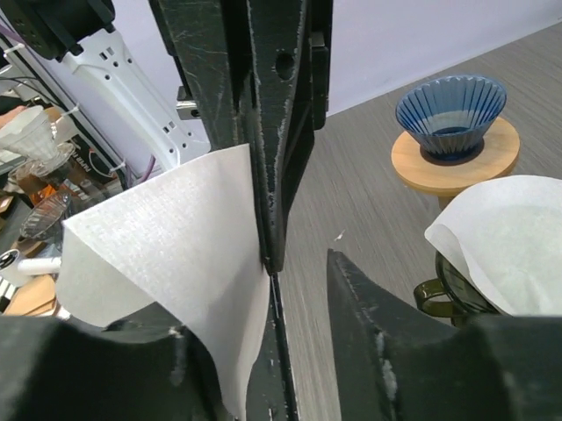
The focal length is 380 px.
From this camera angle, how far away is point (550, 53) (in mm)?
647

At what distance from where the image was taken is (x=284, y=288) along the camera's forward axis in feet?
1.708

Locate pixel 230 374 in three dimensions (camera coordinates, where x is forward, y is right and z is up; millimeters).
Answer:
(101, -13, -44)

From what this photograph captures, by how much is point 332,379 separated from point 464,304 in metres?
0.224

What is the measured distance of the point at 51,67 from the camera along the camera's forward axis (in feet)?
2.324

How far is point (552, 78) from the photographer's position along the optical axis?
0.603m

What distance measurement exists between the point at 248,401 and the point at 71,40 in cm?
43.8

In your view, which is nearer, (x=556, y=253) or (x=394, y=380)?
(x=394, y=380)

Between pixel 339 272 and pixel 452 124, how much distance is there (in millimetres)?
334

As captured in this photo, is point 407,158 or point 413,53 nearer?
point 407,158

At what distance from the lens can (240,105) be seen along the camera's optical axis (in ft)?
0.468

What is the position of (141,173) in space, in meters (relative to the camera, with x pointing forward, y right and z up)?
(0.889, -0.322, 0.087)

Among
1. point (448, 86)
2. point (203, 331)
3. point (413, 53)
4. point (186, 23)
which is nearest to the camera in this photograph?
point (203, 331)

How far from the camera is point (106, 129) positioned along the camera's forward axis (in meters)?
0.814

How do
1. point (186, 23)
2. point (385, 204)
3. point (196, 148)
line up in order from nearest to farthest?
point (186, 23) < point (196, 148) < point (385, 204)

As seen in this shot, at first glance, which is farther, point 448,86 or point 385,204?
point 385,204

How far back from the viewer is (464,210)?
0.269 m

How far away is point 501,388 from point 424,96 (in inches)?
15.50

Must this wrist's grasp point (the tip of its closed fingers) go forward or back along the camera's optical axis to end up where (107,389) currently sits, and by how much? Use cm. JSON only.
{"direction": "back", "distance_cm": 10.4}

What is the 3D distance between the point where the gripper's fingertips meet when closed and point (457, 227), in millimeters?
168

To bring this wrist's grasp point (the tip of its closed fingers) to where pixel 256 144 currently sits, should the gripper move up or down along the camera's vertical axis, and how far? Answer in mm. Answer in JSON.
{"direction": "up", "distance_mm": 42}

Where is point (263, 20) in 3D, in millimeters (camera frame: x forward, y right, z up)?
(128, -6, 64)

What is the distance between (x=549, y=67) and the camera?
2.049 ft

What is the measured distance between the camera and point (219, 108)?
141 millimetres

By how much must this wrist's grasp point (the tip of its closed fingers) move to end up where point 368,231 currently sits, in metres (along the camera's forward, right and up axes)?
(0.382, 0.122, -0.013)

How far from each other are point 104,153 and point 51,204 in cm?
17.0

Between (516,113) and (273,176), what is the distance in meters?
0.588
